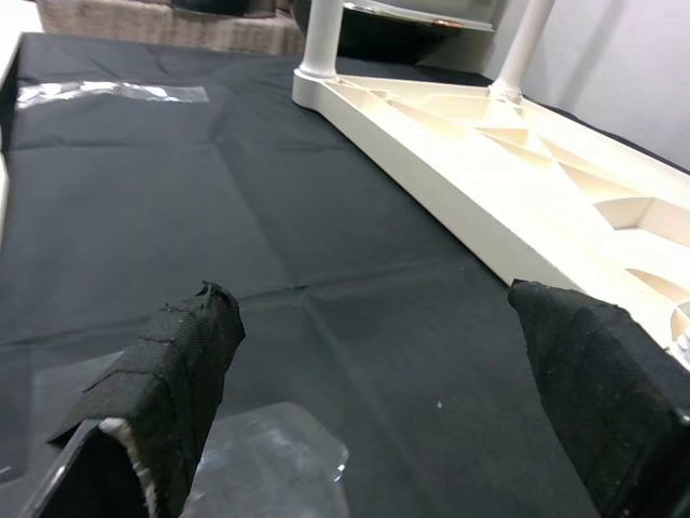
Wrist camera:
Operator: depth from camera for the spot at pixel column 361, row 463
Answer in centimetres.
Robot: 16.5 centimetres
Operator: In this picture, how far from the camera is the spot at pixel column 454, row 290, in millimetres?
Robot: 270 millimetres
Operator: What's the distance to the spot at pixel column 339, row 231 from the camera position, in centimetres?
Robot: 29.8 centimetres
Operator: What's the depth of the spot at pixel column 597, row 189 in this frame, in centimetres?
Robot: 40.7 centimetres
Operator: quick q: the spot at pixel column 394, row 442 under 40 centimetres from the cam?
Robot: yes
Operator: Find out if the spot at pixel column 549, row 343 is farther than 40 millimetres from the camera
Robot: yes
